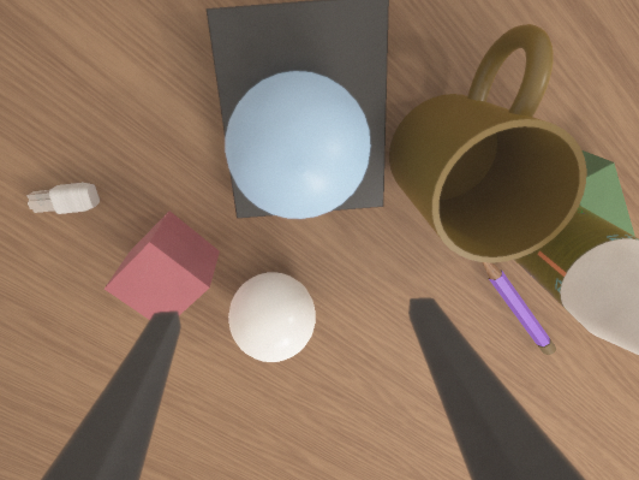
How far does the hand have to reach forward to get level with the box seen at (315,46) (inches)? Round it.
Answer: 5 in
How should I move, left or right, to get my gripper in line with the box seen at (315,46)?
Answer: right
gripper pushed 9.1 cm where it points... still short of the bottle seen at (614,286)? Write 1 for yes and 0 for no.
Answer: 0
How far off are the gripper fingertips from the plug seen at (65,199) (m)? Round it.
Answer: 0.19 m
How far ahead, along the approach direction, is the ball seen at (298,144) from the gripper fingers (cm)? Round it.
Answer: 6 cm
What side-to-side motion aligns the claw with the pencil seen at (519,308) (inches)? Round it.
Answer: right 7 in
